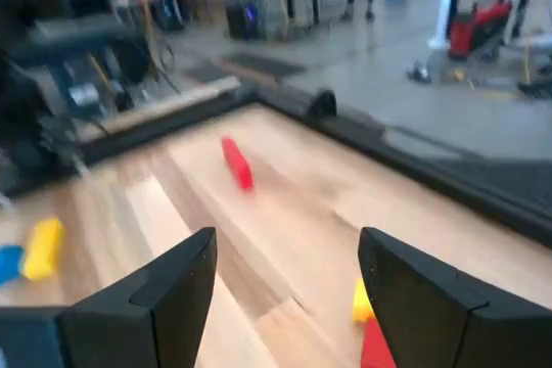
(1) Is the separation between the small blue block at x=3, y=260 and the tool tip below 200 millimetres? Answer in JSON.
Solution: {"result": false}
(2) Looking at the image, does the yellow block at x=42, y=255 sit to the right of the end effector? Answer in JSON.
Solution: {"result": false}
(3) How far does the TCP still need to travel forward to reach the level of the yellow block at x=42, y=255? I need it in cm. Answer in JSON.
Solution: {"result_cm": 19.5}
